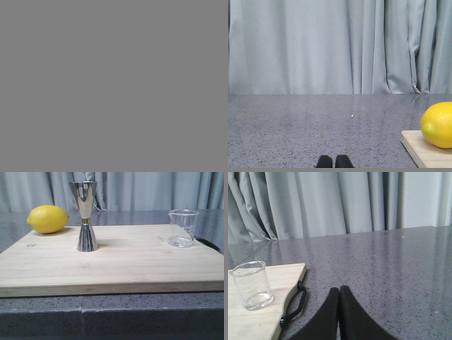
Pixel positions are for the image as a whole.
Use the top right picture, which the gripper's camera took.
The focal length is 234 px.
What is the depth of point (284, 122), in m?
0.49
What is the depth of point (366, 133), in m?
0.44
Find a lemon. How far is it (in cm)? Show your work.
Pixel: (448, 124)
Endpoints: (449, 101), (449, 148)
Span in the image = 148 − 101 = 47 px
Real span ≈ 6.7 cm
Distance from the camera = focal length × real span ÷ span in the image = 234 × 6.7 ÷ 47 = 33.4 cm
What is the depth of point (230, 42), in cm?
67.4
